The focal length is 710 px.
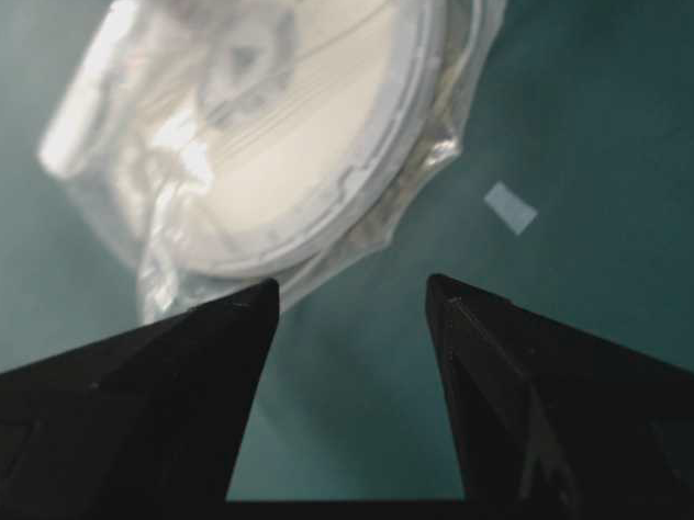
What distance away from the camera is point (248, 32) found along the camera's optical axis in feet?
0.987

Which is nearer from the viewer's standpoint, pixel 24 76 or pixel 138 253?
pixel 138 253

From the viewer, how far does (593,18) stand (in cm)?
22.0

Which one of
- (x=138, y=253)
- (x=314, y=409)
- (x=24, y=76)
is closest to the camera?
(x=314, y=409)

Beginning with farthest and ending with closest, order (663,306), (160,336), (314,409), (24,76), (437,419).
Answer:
(24,76) > (314,409) > (437,419) > (663,306) > (160,336)

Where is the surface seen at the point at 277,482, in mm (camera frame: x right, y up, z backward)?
(-25, -81, -259)

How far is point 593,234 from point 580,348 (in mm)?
122

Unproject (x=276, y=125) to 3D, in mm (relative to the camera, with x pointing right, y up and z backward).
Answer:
(-28, 53, -283)

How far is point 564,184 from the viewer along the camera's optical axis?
8.50 inches

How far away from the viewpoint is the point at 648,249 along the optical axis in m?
0.199

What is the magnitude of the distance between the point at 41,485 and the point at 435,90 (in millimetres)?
197

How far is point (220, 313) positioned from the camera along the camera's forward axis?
0.422 feet

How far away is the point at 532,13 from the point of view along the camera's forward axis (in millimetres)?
231

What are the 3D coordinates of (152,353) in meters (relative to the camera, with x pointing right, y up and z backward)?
(-0.029, -0.014, -0.104)

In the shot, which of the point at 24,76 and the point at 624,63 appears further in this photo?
the point at 24,76

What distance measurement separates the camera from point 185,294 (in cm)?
30.0

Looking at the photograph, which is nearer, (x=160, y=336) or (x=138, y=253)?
(x=160, y=336)

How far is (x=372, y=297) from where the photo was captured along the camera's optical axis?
0.814 feet

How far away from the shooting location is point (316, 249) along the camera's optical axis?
0.263 metres

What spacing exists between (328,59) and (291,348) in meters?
0.110

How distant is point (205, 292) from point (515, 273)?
13.2 centimetres

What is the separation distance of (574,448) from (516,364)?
0.017 metres

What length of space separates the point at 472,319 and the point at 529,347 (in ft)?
0.054
